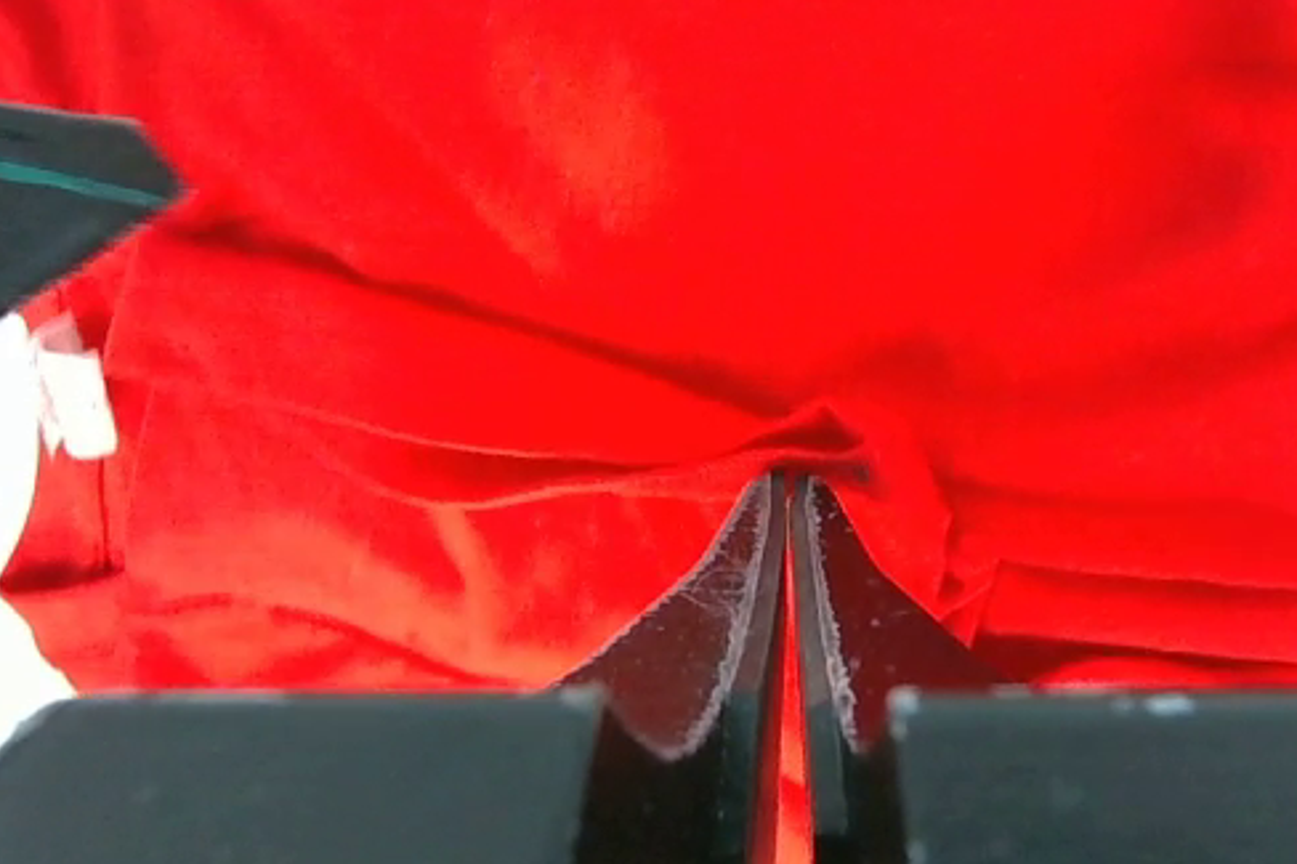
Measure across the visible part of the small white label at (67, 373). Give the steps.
Actual size: about 3.3 cm
Edge pixels: (57, 320), (85, 459)
Size in pixels = sqrt((85 - 57)^2 + (459 - 320)^2) = 142 px
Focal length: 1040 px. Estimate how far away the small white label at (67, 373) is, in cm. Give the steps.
Distance = focal length * actual size / size in pixels = 1040 * 3.3 / 142 = 24.2 cm
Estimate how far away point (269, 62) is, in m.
0.18
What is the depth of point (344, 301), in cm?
19.7
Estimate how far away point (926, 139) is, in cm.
15.3
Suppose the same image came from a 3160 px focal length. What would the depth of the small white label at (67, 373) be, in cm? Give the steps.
Distance = focal length * actual size / size in pixels = 3160 * 3.3 / 142 = 73.4 cm
